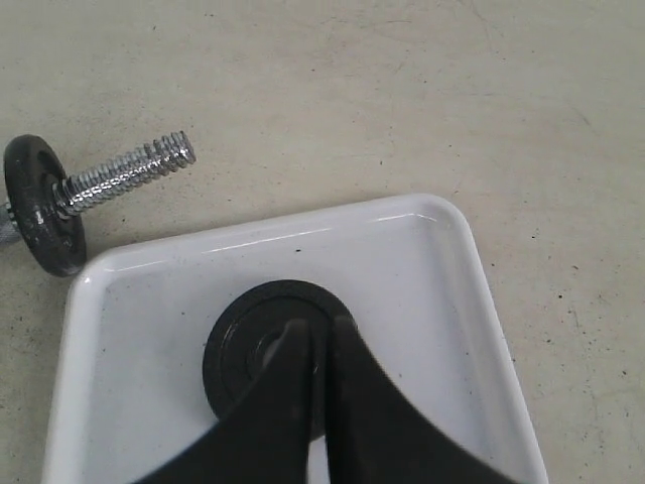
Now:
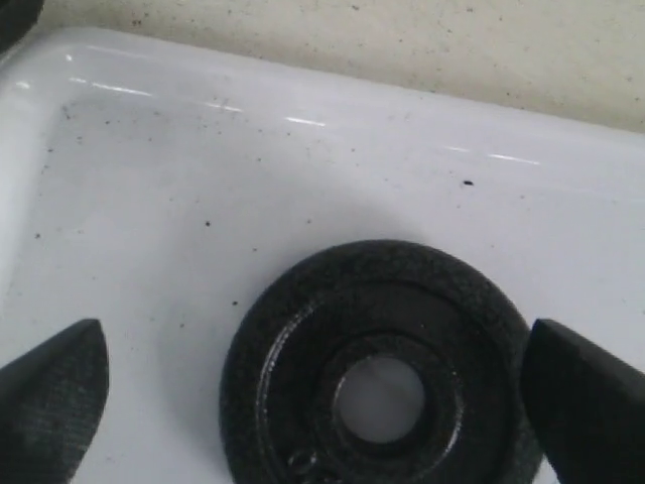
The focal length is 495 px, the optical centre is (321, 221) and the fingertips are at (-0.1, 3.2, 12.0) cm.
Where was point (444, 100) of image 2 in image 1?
[274, 219]
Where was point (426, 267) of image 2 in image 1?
[281, 287]
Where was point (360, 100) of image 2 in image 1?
[236, 233]
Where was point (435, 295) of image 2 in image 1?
[290, 297]
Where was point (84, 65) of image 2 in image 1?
[111, 264]
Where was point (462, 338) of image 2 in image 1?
[308, 311]
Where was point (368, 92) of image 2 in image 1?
[239, 228]
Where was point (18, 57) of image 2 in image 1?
[82, 272]
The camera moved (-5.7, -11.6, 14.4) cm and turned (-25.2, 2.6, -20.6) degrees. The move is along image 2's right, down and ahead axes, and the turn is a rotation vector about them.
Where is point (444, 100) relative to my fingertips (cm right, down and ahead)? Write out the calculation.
Same point in image 1: (274, 219)
Lens distortion: small
Corrected for the turn = (274, 219) rotated by (25.2, -2.6, 20.6) degrees = (291, -34)
Disparity in x = 291 - 444 = -153 px
Pixels from centre = 291 - 321 = -30 px
Depth = (focal length * move right - pixels from centre * move ahead) / disparity = (495 * (-5.7) - (-30) * 14.4) / (-153) = (-2821.5 - (-432)) / (-153) = -2389.5 / (-153) = 15.6 cm
Right of the camera = (x - centre x) * depth / focal length = (444 - 321) * 15.6 / 495 = 3.9 cm
Down from the camera = (y - centre y) * depth / focal length = (100 - 221) * 15.6 / 495 = -3.8 cm
Offset = (right, down, depth) - fingertips = (3.9, -3.8, 15.6) - (-0.1, 3.2, 12.0) = (4.0, -7.0, 3.6) cm
Between the fingers? no
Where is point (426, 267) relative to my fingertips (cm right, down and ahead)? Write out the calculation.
Same point in image 1: (281, 287)
Lens distortion: small
Corrected for the turn = (281, 287) rotated by (25.2, -2.6, 20.6) degrees = (275, 44)
Disparity in y = 44 - 267 = -223 px
Pixels from centre = 44 - 221 = -177 px
Depth = (focal length * move down - pixels from centre * move ahead) / disparity = (495 * (-11.6) - (-177) * 14.4) / (-223) = (-5742 - (-2548.8)) / (-223) = -3193.2 / (-223) = 14.3 cm
Right of the camera = (x - centre x) * depth / focal length = (426 - 321) * 14.3 / 495 = 3.0 cm
Down from the camera = (y - centre y) * depth / focal length = (267 - 221) * 14.3 / 495 = 1.3 cm
Offset = (right, down, depth) - fingertips = (3.0, 1.3, 14.3) - (-0.1, 3.2, 12.0) = (3.1, -1.9, 2.3) cm
Between the fingers? no
